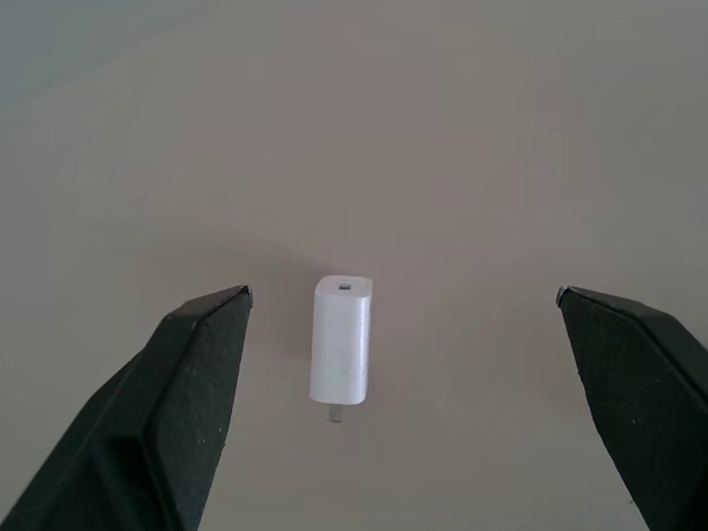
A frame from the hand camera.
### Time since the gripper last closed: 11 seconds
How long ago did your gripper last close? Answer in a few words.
11 seconds ago

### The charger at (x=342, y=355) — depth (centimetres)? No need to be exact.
By my estimate, the charger at (x=342, y=355) is 18 centimetres from the camera.

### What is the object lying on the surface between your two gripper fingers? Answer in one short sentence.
It looks like a small white charger.

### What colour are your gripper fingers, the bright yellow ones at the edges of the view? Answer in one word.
Black

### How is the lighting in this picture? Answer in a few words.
Dim and soft.

